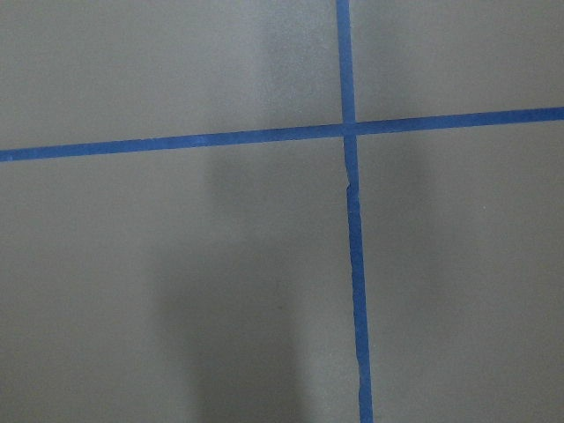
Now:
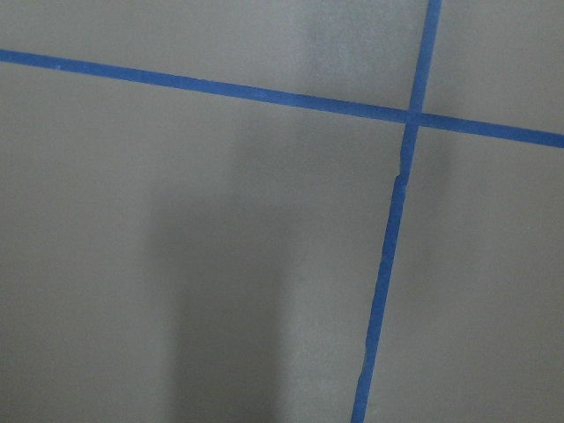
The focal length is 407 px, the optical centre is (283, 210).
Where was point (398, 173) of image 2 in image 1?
[348, 183]
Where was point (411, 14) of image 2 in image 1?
[325, 35]
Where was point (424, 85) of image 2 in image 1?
[352, 97]
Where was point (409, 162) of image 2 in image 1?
[356, 171]
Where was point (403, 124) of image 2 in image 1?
[341, 137]
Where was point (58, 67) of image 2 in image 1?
[11, 158]
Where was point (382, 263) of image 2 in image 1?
[353, 274]
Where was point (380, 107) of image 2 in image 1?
[316, 127]
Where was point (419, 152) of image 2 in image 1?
[362, 160]
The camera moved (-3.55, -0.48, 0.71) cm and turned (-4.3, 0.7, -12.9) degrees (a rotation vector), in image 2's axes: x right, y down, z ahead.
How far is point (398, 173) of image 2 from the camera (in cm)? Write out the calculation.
Match in image 1: (348, 183)
Lens distortion: small
Corrected for the turn = (348, 183) rotated by (4.3, -0.7, 12.9) degrees = (351, 167)
Disparity in x = 351 - 398 = -47 px
Pixels from centre = 351 - 283 = 68 px
Depth = (focal length · move right - pixels from centre · move ahead) / disparity = (407 · (-3.55) - 68 · 0.71) / (-47) = (-1444.85 - 48.28) / (-47) = -1493.13 / (-47) = 31.8 cm
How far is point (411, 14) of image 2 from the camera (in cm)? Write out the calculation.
Match in image 1: (325, 35)
Lens distortion: small
Corrected for the turn = (325, 35) rotated by (4.3, -0.7, 12.9) degrees = (364, 12)
Disparity in x = 364 - 411 = -47 px
Pixels from centre = 364 - 283 = 81 px
Depth = (focal length · move right - pixels from centre · move ahead) / disparity = (407 · (-3.55) - 81 · 0.71) / (-47) = (-1444.85 - 57.51) / (-47) = -1502.36 / (-47) = 32.0 cm
